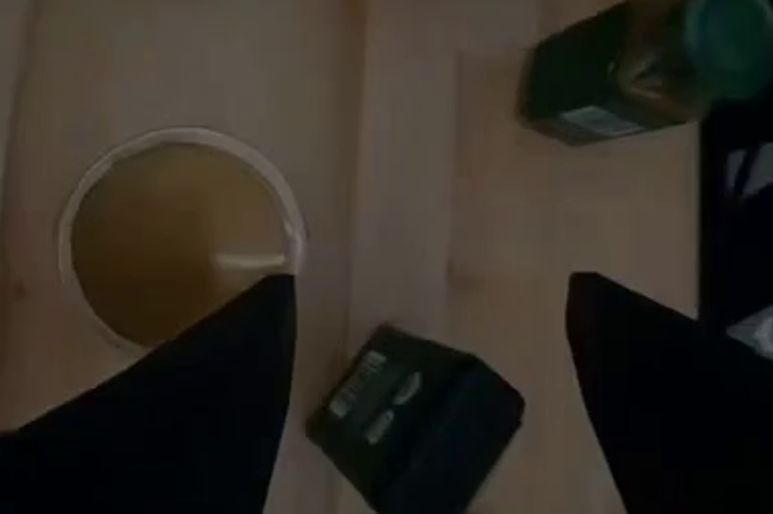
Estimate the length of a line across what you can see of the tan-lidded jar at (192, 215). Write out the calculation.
True size ~ 5.8 cm
Endpoints: (64, 284), (277, 171)
Apparent size = sqrt((277 - 64)**2 + (284 - 171)**2) = 241 px
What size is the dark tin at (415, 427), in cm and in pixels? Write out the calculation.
True size ~ 5.8 cm
Endpoints: (365, 500), (468, 354)
Apparent size = sqrt((468 - 365)**2 + (500 - 354)**2) = 179 px
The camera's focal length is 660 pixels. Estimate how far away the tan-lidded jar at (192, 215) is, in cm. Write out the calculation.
Distance from the camera = focal length * true size / apparent size = 660 * 5.8 / 241 = 15.9 cm
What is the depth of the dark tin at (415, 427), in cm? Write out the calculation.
Distance from the camera = focal length * true size / apparent size = 660 * 5.8 / 179 = 21.4 cm
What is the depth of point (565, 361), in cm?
32.6
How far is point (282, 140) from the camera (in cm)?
28.5
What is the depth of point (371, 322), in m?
0.293
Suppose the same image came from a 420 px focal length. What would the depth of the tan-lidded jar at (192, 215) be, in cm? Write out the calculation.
Distance from the camera = focal length * true size / apparent size = 420 * 5.8 / 241 = 10.1 cm
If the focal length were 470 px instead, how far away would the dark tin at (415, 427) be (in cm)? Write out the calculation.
Distance from the camera = focal length * true size / apparent size = 470 * 5.8 / 179 = 15.2 cm
